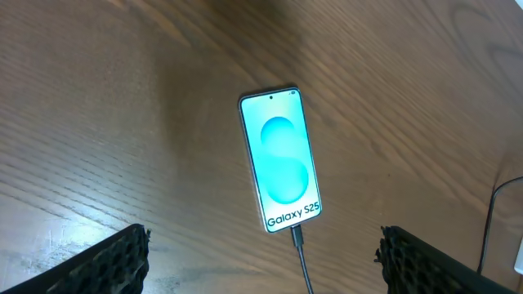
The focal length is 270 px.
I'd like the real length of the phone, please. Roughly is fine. roughly 14 cm
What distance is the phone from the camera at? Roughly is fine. roughly 27 cm
